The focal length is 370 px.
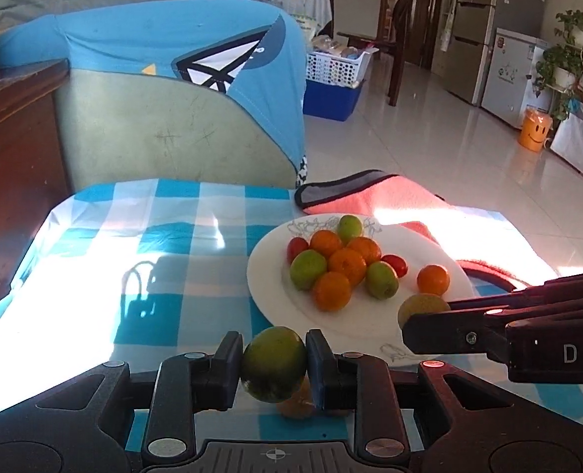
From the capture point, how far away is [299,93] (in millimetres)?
437

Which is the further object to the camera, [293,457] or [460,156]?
[460,156]

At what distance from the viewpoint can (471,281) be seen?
0.353 m

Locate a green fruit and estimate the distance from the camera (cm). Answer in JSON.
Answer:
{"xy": [274, 369], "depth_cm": 12.4}

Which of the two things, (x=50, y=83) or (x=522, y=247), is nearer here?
(x=50, y=83)

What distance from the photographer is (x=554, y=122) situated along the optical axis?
2002 millimetres

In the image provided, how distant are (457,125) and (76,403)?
2493 mm

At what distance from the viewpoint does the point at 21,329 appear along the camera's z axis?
248 millimetres

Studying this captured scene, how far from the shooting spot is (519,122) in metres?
2.264

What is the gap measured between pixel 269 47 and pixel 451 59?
3.394 metres

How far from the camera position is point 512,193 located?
1.431m

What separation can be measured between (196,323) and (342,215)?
205 mm

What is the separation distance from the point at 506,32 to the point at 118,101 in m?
2.996

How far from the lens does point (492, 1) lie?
88.26 inches

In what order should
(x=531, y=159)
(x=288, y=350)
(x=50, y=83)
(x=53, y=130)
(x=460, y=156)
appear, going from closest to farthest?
(x=288, y=350), (x=50, y=83), (x=53, y=130), (x=460, y=156), (x=531, y=159)

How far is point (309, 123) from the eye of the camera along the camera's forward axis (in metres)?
1.768

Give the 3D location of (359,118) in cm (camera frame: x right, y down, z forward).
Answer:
(37.2, -64.3, 192.6)

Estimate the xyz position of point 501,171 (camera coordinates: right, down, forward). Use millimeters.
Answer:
(1051, -330, 1630)
